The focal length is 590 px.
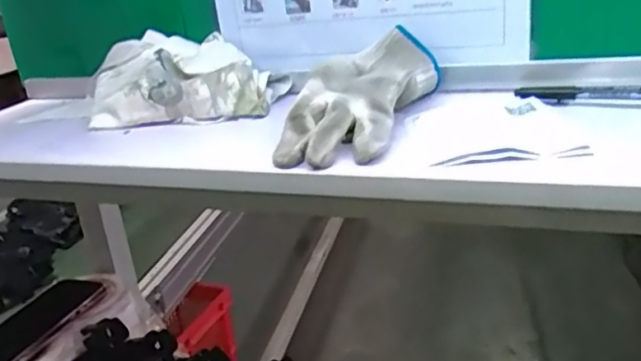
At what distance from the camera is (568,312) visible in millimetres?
2165

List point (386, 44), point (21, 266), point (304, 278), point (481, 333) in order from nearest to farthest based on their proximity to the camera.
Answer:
point (386, 44) → point (21, 266) → point (304, 278) → point (481, 333)

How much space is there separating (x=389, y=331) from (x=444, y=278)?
0.998ft

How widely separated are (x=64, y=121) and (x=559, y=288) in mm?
2027

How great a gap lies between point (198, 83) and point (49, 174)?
0.144m

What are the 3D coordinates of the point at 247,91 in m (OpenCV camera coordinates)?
(-0.064, -0.078, 0.516)

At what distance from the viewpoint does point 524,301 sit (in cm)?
223.0

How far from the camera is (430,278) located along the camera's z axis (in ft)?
7.823

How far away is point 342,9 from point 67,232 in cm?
89.9

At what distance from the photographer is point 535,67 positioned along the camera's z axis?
503mm

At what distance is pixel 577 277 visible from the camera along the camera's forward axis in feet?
7.177

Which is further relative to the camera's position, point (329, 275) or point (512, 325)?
point (329, 275)

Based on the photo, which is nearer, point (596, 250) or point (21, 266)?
point (21, 266)

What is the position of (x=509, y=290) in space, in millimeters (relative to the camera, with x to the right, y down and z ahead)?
(720, 419, 2254)

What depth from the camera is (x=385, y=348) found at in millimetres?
2319

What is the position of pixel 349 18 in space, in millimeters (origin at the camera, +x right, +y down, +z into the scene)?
(28, -152, 557)

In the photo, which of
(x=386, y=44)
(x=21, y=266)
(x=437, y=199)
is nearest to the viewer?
(x=437, y=199)

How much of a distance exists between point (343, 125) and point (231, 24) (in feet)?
0.802

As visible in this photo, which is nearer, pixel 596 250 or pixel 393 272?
pixel 596 250

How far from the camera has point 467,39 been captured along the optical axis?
20.69 inches

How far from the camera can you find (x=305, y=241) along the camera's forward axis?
262.8 cm

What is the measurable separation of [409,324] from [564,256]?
643 mm

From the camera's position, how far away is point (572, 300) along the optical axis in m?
2.159
